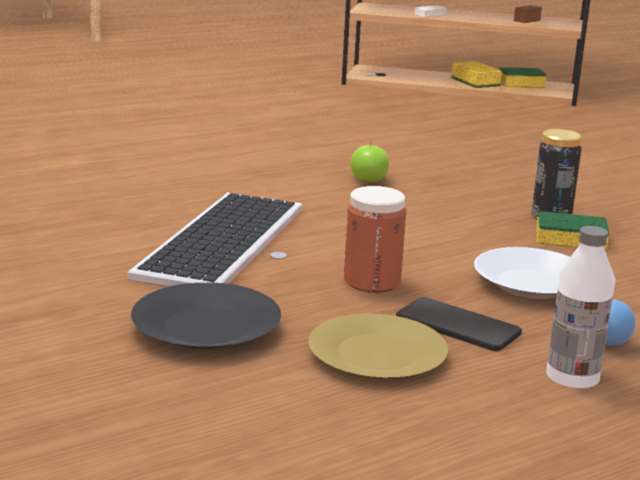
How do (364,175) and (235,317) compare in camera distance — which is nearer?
(235,317)

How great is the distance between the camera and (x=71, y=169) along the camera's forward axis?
6.144ft

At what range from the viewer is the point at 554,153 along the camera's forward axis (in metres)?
1.68

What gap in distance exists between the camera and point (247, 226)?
1.60 metres

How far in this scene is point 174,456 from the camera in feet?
3.44

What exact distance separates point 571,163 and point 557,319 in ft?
1.75

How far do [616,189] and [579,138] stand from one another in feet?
0.88

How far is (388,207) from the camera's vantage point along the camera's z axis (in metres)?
1.39

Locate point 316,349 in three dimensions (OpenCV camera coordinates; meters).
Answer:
(-0.004, 0.127, 1.244)

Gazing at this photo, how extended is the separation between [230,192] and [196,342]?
1.850 ft

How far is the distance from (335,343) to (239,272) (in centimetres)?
24.8

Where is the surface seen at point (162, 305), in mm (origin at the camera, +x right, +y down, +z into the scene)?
(-197, 82, 1342)

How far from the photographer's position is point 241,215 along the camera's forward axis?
1.65 m

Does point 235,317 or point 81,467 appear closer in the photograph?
point 81,467

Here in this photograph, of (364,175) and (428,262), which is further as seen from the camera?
(364,175)

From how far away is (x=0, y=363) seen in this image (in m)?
1.21

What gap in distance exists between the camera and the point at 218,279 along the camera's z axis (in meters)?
1.42
